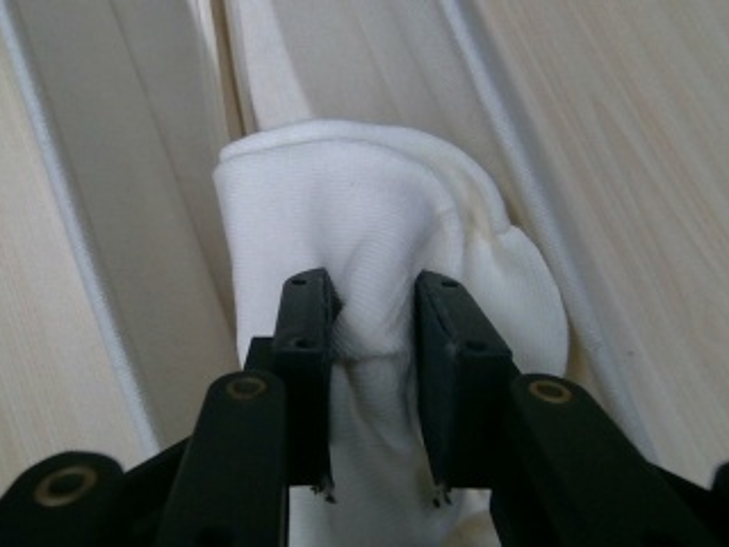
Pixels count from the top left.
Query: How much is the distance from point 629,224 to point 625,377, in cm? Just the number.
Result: 6.2
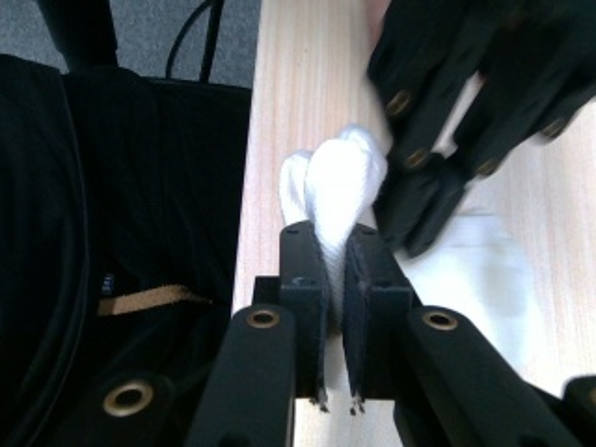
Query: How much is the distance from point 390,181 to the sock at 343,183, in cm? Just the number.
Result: 7.3
